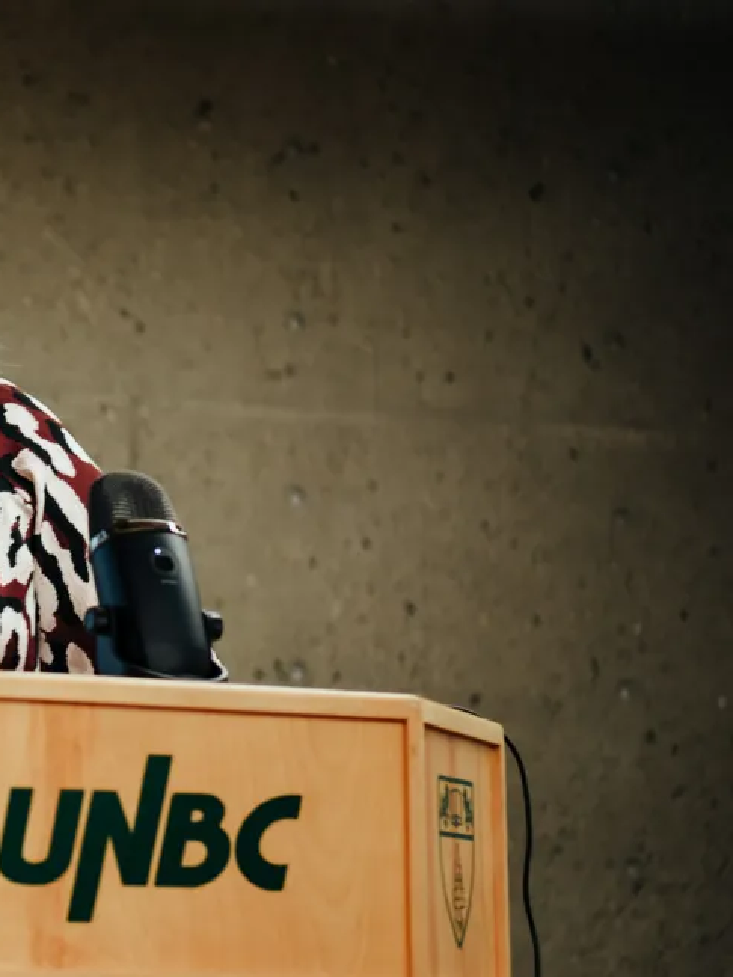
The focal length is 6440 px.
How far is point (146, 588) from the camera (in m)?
4.622
